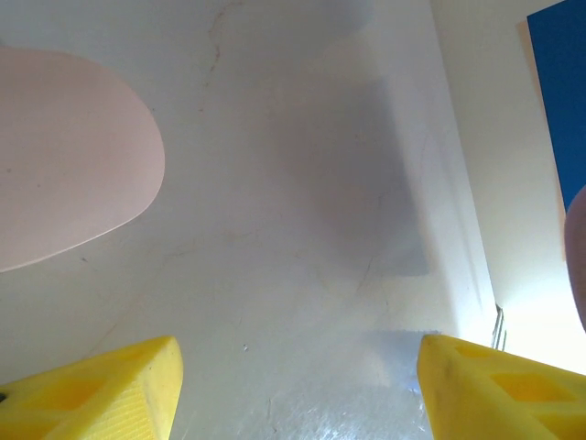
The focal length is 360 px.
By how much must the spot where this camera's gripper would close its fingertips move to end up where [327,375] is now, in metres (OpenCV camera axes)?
(0.015, 0.043, 0.086)

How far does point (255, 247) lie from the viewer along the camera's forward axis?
153 mm

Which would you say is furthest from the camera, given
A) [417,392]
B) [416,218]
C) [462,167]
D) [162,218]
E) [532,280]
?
[532,280]

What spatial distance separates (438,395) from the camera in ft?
0.270

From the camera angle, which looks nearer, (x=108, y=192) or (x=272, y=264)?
(x=108, y=192)

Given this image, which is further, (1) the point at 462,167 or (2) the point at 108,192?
(1) the point at 462,167

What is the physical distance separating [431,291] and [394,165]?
0.418 feet

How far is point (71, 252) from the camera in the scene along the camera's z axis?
94 mm

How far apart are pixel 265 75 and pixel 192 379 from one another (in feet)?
0.459

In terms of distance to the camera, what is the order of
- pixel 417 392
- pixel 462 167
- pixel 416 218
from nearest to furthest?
pixel 417 392 → pixel 416 218 → pixel 462 167

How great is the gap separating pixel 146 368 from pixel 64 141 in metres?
0.050

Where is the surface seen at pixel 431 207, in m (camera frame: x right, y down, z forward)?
(0.149, -0.013, 0.387)

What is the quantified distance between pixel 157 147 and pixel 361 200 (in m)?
0.173

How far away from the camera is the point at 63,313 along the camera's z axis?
0.297 ft

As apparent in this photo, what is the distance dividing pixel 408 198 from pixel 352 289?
5.84 inches

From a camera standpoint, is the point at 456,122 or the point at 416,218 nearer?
the point at 416,218

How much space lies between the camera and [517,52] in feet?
1.944

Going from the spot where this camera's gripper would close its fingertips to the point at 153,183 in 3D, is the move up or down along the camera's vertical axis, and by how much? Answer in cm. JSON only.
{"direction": "up", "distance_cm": 4.4}

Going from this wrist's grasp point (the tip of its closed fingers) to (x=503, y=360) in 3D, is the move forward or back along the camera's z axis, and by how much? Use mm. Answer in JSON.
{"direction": "back", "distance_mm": 19}

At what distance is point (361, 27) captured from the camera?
304 millimetres

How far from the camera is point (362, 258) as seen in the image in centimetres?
23.2

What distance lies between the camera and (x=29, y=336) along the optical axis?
8.4cm

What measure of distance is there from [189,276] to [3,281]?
0.052 metres

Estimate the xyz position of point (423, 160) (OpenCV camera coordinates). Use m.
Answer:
(0.142, -0.064, 0.393)

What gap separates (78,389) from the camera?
7.1 cm

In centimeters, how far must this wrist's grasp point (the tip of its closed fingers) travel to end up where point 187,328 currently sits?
4.5

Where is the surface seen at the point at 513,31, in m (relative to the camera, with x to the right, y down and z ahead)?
(0.365, -0.312, 0.592)
